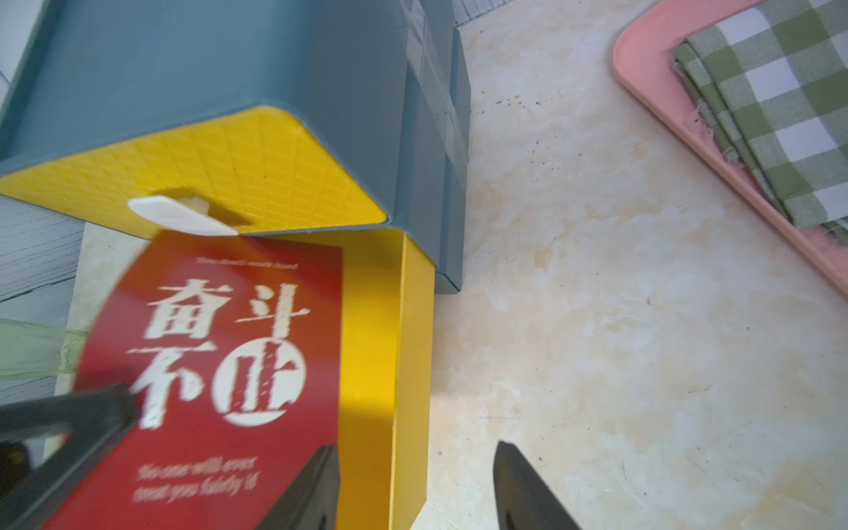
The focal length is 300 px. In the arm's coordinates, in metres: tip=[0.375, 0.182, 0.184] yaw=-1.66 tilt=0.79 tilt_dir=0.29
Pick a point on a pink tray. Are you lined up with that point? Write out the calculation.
Pink tray: pixel (643, 58)
Spot straight below the gripper: (492, 392)
Gap right in the picture: about 0.148 m
Gap up in the picture: about 0.268 m
Picture right, in the arm's axes = (cos(yaw), sin(yaw)) = (cos(-1.66), sin(-1.66)) = (-0.089, -0.996)
Picture up, in the arm's axes = (-sin(yaw), cos(yaw)) = (0.996, -0.089)
Move = gap right * picture right + gap up * picture up = 0.148 * (-0.089, -0.996) + 0.268 * (0.996, -0.089) = (0.254, -0.171) m
New position = tip + move = (0.375, 0.182) + (0.254, -0.171) = (0.629, 0.011) m
Distance to move = sqrt(0.254^2 + (-0.171)^2) = 0.306 m
Lined up (within 0.02 m)? 0.306 >= 0.02, so no
